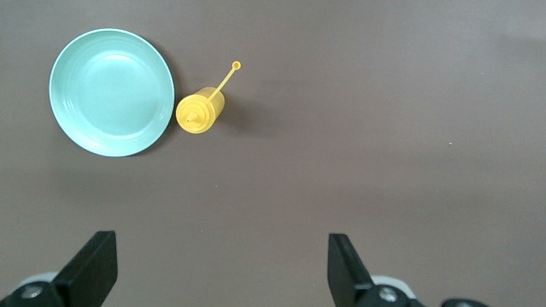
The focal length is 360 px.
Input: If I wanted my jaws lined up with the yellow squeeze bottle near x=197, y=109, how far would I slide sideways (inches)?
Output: left by 1.9 inches
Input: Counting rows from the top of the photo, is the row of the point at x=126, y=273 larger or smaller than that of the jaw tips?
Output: larger
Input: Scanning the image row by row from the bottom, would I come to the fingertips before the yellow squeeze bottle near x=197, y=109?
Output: yes
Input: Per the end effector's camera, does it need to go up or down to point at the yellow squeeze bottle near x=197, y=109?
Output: up
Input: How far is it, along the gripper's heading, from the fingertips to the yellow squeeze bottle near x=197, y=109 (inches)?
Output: approx. 10.6 inches
